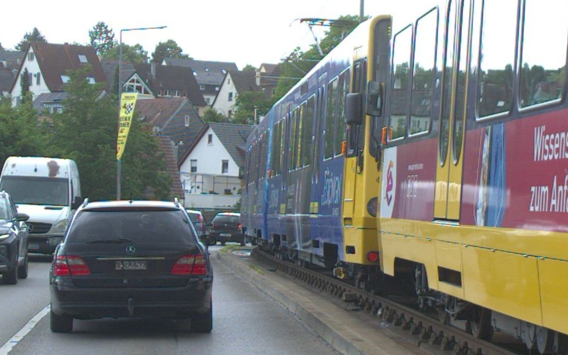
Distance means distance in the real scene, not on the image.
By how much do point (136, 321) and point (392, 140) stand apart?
3.29m

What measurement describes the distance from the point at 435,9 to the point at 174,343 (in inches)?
183

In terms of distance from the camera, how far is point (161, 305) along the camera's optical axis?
1982 centimetres

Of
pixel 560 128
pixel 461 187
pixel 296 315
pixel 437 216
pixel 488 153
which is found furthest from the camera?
pixel 296 315

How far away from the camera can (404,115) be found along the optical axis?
66.5 ft

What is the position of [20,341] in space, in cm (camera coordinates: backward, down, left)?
(-2010, 170, 276)

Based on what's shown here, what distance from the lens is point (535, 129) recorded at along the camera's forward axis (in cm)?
1248

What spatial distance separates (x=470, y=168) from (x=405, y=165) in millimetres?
4459

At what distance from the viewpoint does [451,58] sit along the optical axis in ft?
54.8

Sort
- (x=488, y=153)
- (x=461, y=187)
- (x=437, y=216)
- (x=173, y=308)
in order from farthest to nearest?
1. (x=173, y=308)
2. (x=437, y=216)
3. (x=461, y=187)
4. (x=488, y=153)

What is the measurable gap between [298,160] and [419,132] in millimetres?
17932

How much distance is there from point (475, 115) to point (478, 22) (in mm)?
723

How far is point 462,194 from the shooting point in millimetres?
15449

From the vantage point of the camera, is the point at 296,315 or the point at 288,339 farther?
the point at 296,315

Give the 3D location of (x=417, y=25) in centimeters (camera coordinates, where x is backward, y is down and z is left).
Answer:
(-1943, -152, -134)

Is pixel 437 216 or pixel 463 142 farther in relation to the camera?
pixel 437 216

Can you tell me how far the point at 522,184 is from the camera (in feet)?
42.1

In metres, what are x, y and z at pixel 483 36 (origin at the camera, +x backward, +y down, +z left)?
(-15.18, -1.09, -1.55)

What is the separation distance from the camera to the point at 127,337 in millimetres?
21183

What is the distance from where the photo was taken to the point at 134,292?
65.0 feet

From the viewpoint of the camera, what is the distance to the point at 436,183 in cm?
1726

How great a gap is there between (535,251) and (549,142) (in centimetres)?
72

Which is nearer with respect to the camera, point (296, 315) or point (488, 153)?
point (488, 153)
